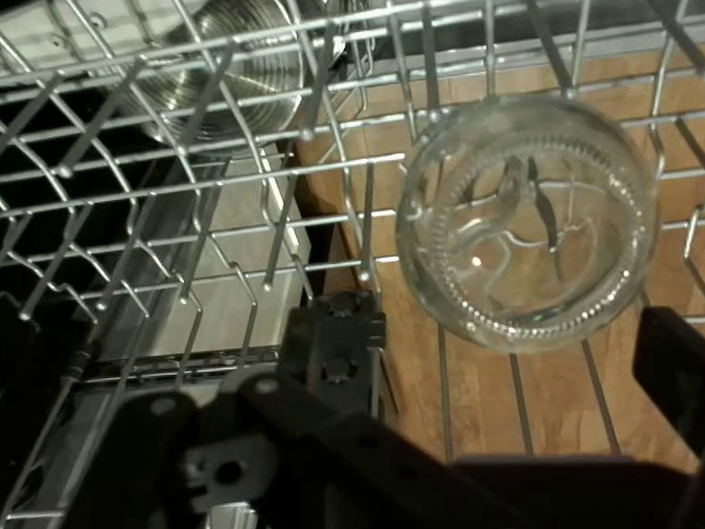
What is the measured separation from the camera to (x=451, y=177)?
15.9 cm

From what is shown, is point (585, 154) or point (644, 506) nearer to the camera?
point (644, 506)

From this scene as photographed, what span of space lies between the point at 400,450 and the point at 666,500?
40mm

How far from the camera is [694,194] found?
40.21 inches

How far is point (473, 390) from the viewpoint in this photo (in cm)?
143.4

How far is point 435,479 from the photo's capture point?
0.271ft

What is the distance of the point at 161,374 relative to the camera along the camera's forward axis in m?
0.40

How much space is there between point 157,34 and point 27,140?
0.09 metres

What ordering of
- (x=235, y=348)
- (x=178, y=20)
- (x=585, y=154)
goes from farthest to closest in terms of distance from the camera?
(x=235, y=348) → (x=178, y=20) → (x=585, y=154)

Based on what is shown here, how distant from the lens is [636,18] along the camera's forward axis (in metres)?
0.61

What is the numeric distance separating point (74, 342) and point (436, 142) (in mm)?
350

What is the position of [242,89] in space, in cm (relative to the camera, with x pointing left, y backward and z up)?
(9.6, -51.7, 15.3)

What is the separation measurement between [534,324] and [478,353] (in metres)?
1.23

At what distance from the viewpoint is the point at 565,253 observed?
0.17 metres

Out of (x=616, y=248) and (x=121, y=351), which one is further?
(x=121, y=351)

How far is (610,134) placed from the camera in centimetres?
15.7

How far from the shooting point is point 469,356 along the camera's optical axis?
136.7 centimetres

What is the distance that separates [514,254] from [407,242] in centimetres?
3.2

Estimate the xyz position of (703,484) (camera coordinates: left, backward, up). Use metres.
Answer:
(-0.047, -0.077, -0.029)

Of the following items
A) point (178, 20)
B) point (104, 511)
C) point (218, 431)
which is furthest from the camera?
point (178, 20)

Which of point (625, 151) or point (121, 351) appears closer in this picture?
point (625, 151)

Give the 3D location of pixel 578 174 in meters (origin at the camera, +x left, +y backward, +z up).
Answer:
(-0.062, -0.159, 0.025)
